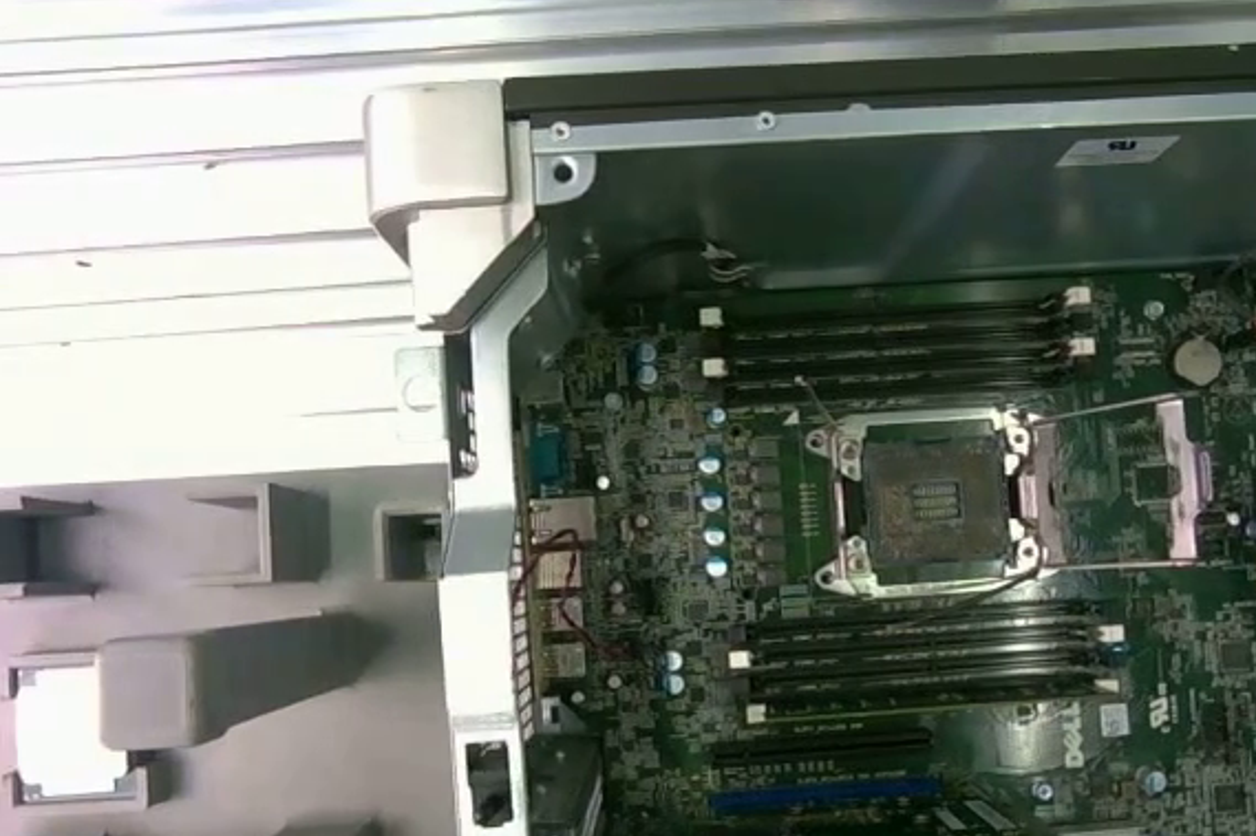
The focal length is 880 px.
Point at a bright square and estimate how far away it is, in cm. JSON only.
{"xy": [67, 731], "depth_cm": 34.7}
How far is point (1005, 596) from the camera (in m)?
0.358
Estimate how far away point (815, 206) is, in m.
0.271
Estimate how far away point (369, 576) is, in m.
0.367
